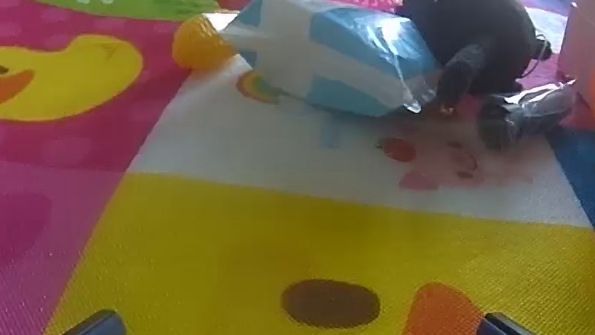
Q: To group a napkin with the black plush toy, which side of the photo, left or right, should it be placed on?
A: right
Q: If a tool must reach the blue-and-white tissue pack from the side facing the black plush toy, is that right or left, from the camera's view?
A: right
